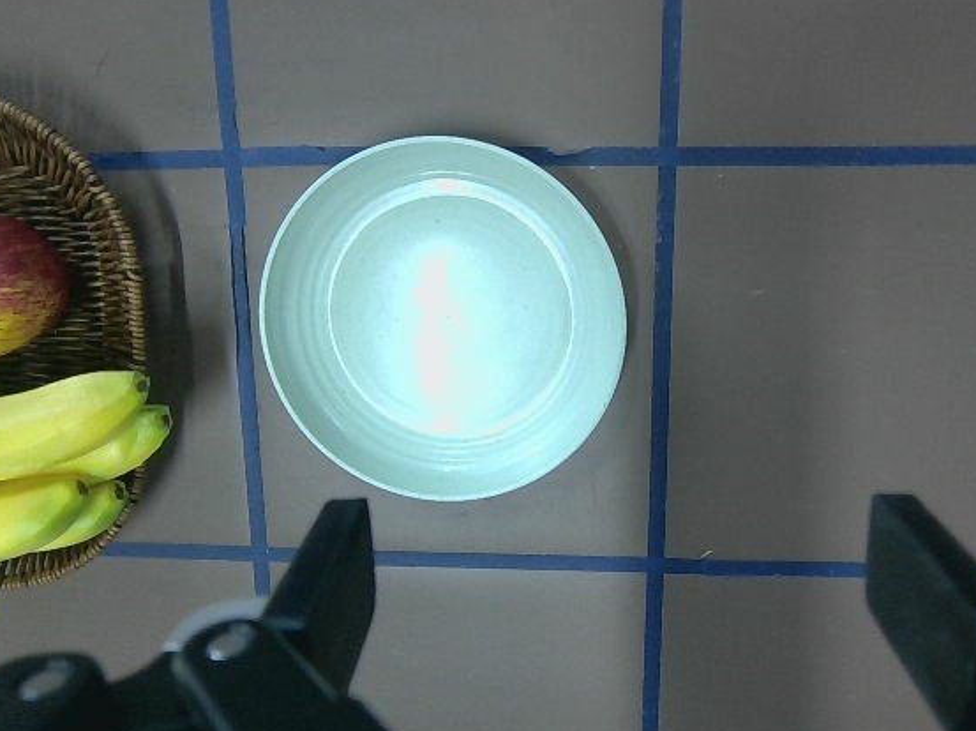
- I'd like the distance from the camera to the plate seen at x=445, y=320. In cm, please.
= 45.5
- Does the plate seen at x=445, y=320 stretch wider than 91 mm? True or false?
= true
